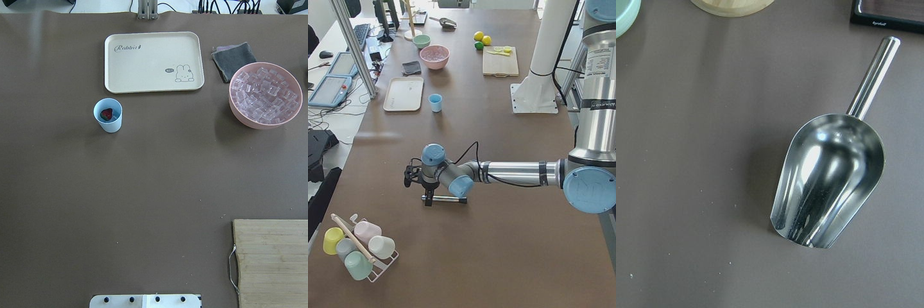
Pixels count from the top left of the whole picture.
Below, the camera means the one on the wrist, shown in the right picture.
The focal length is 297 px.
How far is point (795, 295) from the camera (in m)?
0.324
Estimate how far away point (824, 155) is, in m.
0.326
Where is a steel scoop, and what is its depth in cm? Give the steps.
Pixel: (829, 182)
Opposite edges: (794, 242), (896, 37)
Size in pixels = sqrt((896 - 794)^2 + (242 - 37)^2) = 229 px
Physical size: about 23.9 cm
Depth = focal length * physical size / size in pixels = 297 * 23.9 / 229 = 31.0 cm
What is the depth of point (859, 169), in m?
0.316
